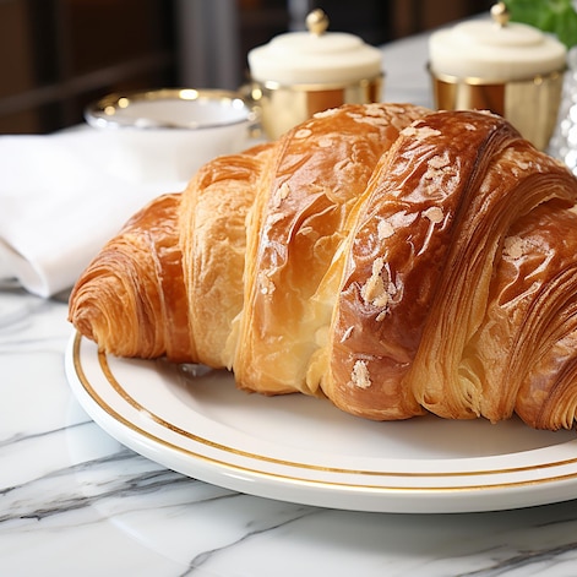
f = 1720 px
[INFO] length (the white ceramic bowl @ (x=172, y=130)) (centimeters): 7
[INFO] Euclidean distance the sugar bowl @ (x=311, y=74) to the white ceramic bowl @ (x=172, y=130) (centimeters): 7
